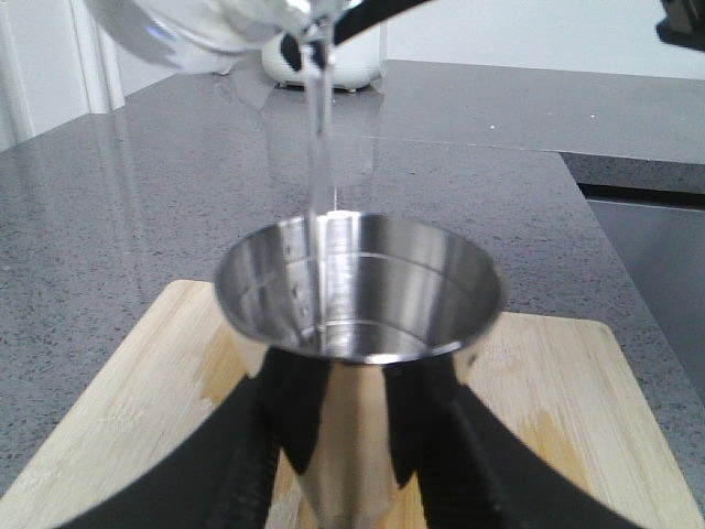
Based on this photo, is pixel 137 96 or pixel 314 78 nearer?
pixel 314 78

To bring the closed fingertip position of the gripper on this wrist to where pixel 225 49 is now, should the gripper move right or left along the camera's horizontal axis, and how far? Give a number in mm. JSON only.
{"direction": "left", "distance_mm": 19}

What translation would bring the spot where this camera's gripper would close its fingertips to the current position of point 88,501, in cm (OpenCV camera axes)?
(-10.3, 6.8, 9.8)

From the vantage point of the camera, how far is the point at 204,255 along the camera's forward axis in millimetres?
424

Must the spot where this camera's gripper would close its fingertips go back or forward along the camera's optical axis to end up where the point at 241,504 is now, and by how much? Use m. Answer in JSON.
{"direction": "back", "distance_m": 0.032}

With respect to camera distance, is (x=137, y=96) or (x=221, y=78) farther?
(x=221, y=78)

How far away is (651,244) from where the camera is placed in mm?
712

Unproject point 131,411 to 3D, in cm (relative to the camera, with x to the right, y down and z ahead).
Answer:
(-10.4, 7.9, 25.7)

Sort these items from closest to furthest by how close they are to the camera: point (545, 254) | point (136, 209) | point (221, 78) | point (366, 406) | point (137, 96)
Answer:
point (366, 406), point (545, 254), point (136, 209), point (137, 96), point (221, 78)

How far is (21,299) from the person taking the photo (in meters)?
0.361

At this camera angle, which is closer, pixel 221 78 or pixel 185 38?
pixel 185 38

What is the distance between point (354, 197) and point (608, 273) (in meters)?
0.237

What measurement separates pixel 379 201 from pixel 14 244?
311mm

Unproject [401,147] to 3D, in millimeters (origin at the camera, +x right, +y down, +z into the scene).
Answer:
(61, -120, 684)

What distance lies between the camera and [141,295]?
0.372 meters

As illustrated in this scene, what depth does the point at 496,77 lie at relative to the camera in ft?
3.618

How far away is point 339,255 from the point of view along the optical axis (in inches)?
4.36

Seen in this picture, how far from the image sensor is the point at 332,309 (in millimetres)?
114

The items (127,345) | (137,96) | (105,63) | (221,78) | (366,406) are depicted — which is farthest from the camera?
(221,78)

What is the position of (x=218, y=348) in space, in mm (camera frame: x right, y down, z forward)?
(-74, 58, 299)

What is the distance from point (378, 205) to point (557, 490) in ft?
1.500

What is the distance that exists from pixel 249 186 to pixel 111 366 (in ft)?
0.961

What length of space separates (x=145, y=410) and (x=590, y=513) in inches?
9.22

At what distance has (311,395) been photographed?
7.7 centimetres

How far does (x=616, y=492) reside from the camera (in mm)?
230

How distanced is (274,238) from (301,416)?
34 millimetres

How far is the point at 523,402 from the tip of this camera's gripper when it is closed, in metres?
0.185
